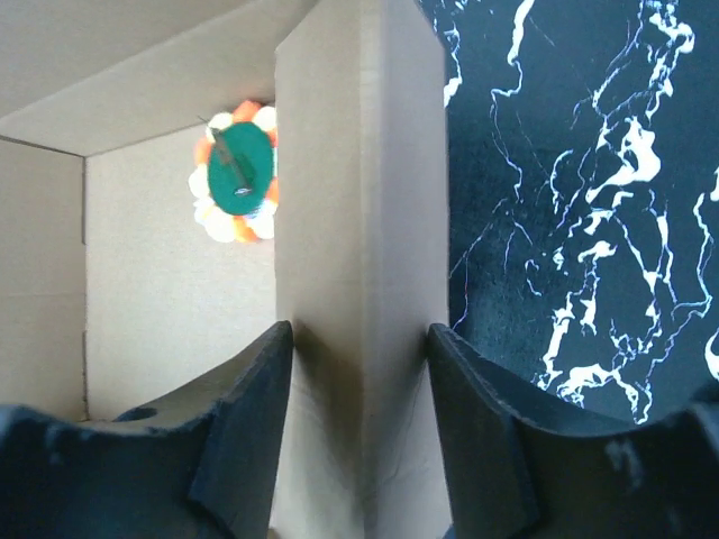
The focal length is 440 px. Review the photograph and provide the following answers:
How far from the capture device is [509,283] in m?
0.27

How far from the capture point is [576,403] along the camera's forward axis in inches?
10.59

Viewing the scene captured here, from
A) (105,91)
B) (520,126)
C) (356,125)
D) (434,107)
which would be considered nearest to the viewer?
(356,125)

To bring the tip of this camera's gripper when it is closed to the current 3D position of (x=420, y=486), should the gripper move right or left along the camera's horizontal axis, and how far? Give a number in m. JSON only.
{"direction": "right", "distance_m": 0.020}

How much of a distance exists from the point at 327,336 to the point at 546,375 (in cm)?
18.9

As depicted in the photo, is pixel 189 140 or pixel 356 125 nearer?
pixel 356 125

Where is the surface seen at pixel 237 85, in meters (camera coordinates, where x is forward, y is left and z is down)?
(0.203, 0.059, -0.087)

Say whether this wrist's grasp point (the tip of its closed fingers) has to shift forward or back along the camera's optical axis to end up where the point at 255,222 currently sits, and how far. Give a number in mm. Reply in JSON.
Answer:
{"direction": "forward", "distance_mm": 67}

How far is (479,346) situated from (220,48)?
0.696ft

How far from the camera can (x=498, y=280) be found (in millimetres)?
274

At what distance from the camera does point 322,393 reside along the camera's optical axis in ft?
0.45

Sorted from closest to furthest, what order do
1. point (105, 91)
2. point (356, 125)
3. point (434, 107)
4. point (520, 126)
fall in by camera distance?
point (356, 125)
point (434, 107)
point (105, 91)
point (520, 126)

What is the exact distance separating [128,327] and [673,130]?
36.6cm

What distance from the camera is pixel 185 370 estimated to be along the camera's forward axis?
0.26 m

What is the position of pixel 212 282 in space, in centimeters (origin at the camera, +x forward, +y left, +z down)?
(24.6, 8.4, 0.5)

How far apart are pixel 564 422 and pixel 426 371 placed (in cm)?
7.7

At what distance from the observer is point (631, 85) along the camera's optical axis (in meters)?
0.27

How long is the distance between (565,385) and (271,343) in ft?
0.71

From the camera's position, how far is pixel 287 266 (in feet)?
0.52

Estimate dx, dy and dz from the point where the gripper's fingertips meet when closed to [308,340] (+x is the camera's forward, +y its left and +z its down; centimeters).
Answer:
(-0.5, 1.6, 0.2)

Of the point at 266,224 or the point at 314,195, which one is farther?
the point at 266,224

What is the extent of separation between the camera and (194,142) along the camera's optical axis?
0.25 meters

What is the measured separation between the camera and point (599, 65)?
0.888 ft

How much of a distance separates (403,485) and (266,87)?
175 millimetres

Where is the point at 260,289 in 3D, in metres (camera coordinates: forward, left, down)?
(0.225, 0.053, 0.008)

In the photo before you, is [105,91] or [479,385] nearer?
[479,385]

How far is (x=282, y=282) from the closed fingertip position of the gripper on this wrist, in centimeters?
3.4
